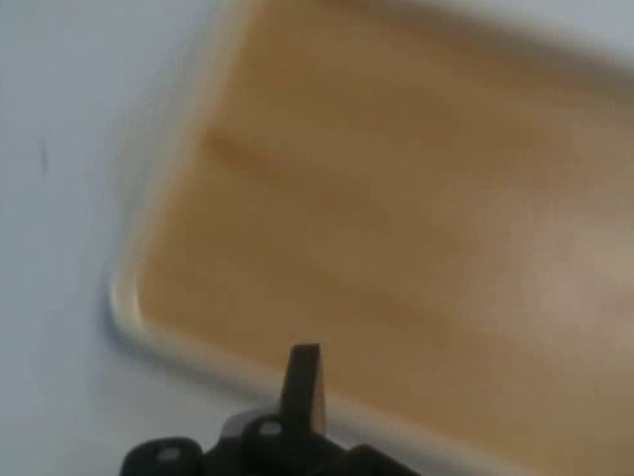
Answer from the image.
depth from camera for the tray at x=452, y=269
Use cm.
34.9
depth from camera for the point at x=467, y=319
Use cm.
34.4
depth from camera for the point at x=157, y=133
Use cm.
37.1
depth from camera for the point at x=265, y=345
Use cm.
34.4
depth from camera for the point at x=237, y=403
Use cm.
34.0
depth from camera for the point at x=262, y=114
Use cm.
37.1
